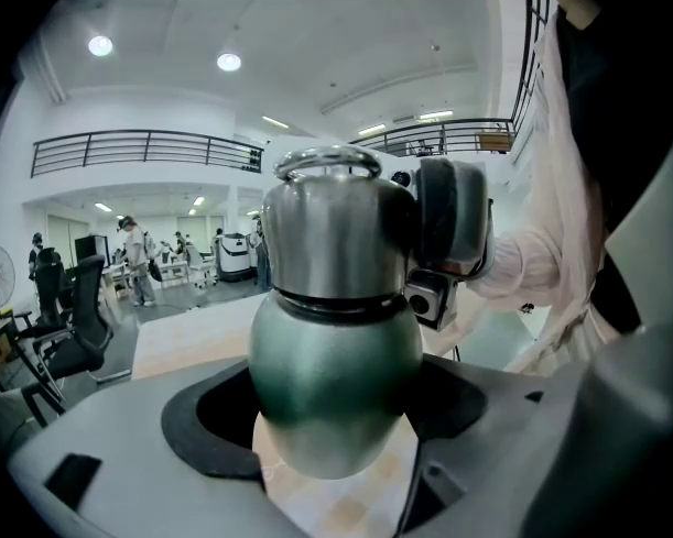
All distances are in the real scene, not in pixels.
need distance the point at column 389, row 149 to the point at column 235, row 227
A rough figure will do. 15 ft
Taking 5.6 ft as the threshold, is the point at column 235, row 227 beyond it from the camera? (yes/no) Yes
What's the spatial distance between the point at column 247, row 132 and the point at column 326, row 132? A rough figure will do. 10 ft
Which of the point at column 389, row 149 and the point at column 326, row 132 is at the front, depth-wise? The point at column 389, row 149
Tell me the distance from the viewpoint to the point at column 230, row 194. A rough figure will do. 12 ft
Out of the point at column 360, row 128 and the point at column 192, row 294, which is closer in? The point at column 192, row 294
